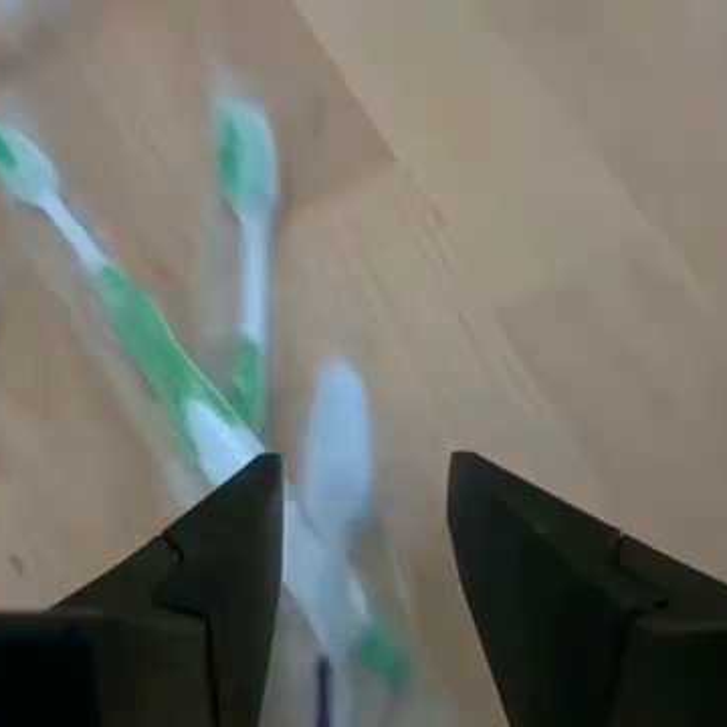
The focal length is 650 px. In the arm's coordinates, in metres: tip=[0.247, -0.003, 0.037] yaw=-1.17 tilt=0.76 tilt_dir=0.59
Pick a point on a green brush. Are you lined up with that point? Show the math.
Green brush: at (136, 322)
Spot straight below the gripper: (378, 514)
Error right in the image ≈ -0.061 m
Error up in the image ≈ 0.051 m
Image right, in the arm's axes = (cos(yaw), sin(yaw)) = (cos(-1.17), sin(-1.17)) = (0.390, -0.921)
Image up, in the arm's axes = (-sin(yaw), cos(yaw)) = (0.921, 0.390)
Move = error right × image right + error up × image up = -0.061 × (0.390, -0.921) + 0.051 × (0.921, 0.390) = (0.023, 0.076) m
New position = tip + move = (0.247, -0.003) + (0.023, 0.076) = (0.270, 0.073) m
Length of the move = √(0.023² + 0.076²) = 0.079 m
Lined up (within 0.02 m)? 0.079 ≥ 0.02, so no
